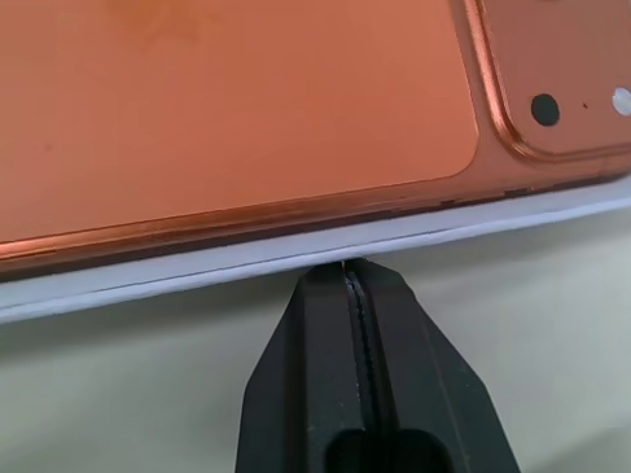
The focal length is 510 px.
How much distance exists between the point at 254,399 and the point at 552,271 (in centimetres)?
8.9

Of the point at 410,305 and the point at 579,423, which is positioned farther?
the point at 579,423

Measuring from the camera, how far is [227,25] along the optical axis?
86 mm

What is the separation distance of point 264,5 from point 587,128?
0.069 meters

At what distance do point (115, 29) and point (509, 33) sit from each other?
0.241 ft

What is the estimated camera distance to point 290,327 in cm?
7.4

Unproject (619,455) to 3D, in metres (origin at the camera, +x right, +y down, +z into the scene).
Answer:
(0.073, 0.052, 0.123)

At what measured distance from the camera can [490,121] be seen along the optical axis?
10.0 centimetres

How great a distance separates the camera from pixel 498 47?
10.0cm

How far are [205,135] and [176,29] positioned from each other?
0.019m

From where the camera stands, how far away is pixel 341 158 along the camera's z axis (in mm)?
89

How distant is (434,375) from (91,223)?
0.178ft

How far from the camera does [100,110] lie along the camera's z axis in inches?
3.12

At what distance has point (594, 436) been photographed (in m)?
0.122

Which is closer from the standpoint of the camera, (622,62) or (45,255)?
(45,255)

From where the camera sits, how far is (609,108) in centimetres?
10.8

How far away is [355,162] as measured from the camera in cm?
9.0

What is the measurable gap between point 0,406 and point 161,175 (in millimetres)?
51

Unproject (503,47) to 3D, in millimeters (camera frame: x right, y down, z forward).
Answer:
(37, -37, 101)

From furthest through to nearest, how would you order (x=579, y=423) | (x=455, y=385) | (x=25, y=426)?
(x=579, y=423) → (x=25, y=426) → (x=455, y=385)

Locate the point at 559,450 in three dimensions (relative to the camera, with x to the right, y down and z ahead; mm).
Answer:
(56, 49, 118)

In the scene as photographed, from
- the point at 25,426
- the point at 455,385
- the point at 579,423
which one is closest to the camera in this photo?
the point at 455,385
